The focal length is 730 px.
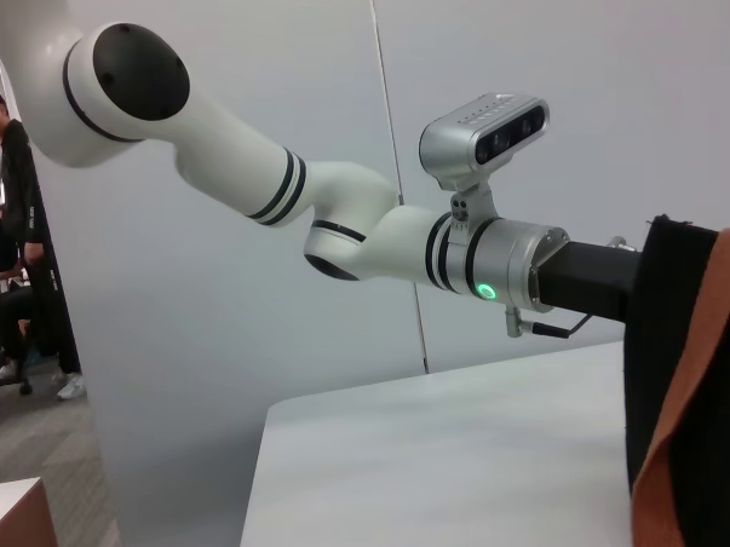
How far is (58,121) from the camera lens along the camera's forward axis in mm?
468

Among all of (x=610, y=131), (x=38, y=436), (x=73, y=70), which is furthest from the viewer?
(x=38, y=436)

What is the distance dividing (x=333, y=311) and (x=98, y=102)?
0.434 meters

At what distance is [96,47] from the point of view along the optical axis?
1.475 feet

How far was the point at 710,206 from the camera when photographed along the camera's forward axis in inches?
32.98

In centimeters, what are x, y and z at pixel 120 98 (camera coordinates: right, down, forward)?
(-14.9, -10.7, 45.6)

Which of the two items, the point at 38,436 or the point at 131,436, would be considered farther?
the point at 38,436

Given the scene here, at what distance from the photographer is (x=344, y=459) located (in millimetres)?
679

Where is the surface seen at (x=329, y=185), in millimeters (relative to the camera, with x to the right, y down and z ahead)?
(-28, -69, 576)

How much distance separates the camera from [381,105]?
0.792 m

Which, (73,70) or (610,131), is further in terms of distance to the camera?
(610,131)

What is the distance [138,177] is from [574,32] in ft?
1.620

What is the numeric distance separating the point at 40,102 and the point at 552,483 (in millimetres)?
455

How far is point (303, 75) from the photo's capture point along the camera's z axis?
782 millimetres

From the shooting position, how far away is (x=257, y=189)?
53.7cm

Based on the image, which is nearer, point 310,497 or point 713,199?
point 310,497

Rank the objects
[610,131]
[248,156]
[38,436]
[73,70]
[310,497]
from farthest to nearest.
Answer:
[38,436]
[610,131]
[310,497]
[248,156]
[73,70]

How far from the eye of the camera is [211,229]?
0.817 meters

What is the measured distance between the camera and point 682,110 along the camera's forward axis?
2.667 feet

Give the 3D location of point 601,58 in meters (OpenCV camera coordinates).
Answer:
(0.256, -0.233, 0.797)

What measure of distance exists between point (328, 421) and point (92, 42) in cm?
46.1

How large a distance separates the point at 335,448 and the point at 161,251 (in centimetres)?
29.8

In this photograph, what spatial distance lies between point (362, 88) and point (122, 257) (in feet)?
1.054
